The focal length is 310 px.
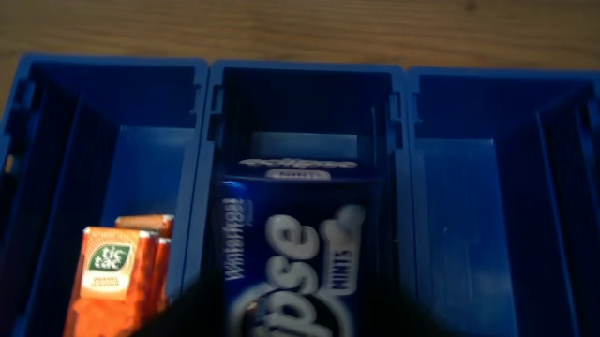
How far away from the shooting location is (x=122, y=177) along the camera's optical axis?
218 millimetres

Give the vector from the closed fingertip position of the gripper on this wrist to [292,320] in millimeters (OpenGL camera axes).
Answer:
(-2, -6, 24)

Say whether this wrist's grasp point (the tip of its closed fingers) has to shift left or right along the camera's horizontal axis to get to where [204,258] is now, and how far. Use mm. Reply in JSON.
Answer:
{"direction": "left", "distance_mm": 42}

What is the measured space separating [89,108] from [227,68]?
0.344 feet

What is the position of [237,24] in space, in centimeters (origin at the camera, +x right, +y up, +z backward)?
(-5.2, 12.5, -26.0)

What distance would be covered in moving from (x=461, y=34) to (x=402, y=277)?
22.7cm

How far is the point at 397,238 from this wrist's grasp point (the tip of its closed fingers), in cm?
5.5

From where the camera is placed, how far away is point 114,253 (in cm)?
16.5

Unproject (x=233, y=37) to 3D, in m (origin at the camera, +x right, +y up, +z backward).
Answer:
(-0.054, 0.113, -0.257)

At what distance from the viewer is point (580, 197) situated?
154 millimetres

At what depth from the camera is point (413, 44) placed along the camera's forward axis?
0.255 meters

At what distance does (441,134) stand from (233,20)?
0.193 m

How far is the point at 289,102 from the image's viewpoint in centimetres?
18.5

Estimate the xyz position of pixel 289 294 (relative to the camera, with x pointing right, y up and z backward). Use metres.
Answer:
(-0.002, -0.030, -0.074)

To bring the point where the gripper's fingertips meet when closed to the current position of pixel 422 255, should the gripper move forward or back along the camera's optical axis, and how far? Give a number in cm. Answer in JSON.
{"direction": "forward", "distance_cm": 3.2}

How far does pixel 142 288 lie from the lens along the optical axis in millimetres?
165

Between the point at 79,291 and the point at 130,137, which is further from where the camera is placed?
the point at 130,137

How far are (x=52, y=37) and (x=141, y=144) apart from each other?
139mm

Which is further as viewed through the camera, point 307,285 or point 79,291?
point 79,291

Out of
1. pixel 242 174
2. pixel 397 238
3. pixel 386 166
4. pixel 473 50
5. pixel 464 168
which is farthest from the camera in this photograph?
pixel 473 50

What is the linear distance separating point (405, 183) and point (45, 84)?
7.59 inches

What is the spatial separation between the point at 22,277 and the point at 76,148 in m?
0.075

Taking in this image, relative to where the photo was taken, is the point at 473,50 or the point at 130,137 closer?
the point at 130,137

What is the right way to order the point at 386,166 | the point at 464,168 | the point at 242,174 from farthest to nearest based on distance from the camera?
the point at 464,168, the point at 386,166, the point at 242,174

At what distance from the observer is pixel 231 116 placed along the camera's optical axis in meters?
0.168

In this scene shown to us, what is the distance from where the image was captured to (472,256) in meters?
0.205

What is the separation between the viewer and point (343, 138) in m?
0.225
